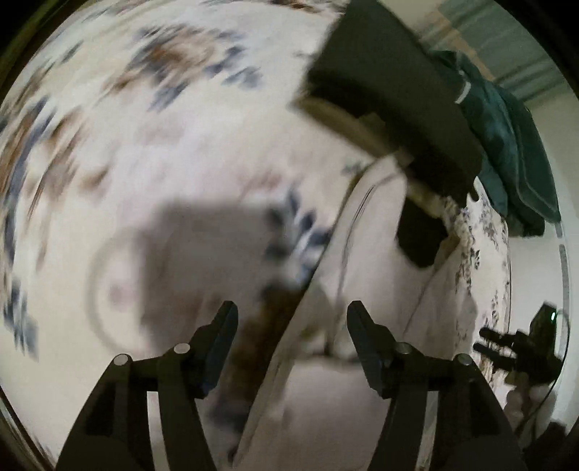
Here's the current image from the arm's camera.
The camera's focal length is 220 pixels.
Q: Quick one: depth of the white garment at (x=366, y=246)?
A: roughly 0.203 m
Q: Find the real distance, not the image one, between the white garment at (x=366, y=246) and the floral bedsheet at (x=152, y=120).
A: roughly 0.225 m
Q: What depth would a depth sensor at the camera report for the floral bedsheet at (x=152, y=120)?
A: roughly 0.137 m
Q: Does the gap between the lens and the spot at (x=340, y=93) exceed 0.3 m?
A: no
